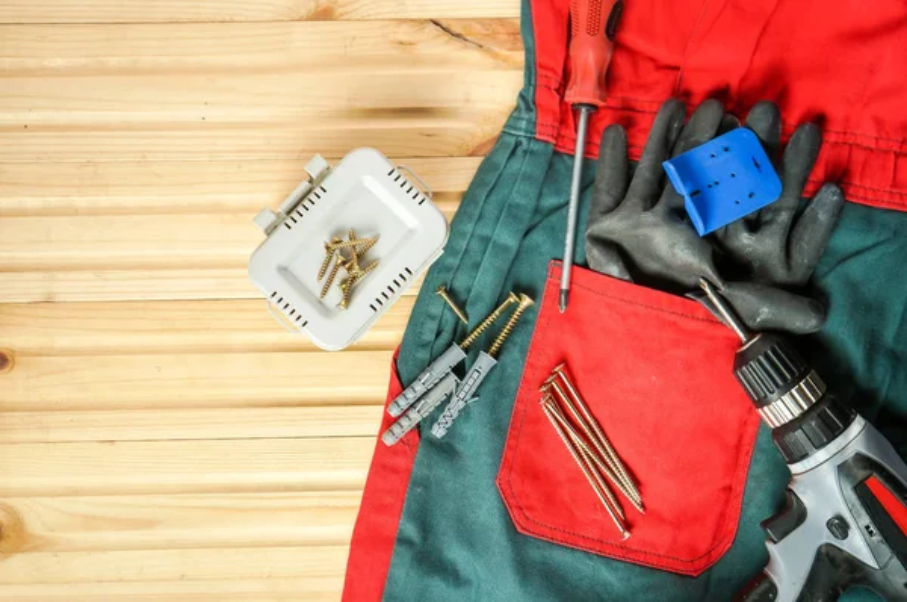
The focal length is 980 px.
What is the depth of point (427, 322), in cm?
69.7
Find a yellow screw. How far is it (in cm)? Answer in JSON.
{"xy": [510, 324], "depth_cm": 68.7}
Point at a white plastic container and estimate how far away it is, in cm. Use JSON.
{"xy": [331, 217], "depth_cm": 66.7}
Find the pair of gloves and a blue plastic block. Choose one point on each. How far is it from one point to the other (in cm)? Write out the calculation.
Pair of gloves: at (736, 248), depth ≈ 66.3 cm
Blue plastic block: at (724, 179), depth ≈ 64.5 cm
Offset across the image ≈ 4.7 cm
Depth offset = 66.3 - 64.5 = 1.8 cm
Distance = sqrt(offset across the image^2 + depth offset^2) = sqrt(4.7^2 + 1.8^2) = 5.0 cm
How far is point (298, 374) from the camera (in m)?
0.758
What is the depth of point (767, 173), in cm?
64.5
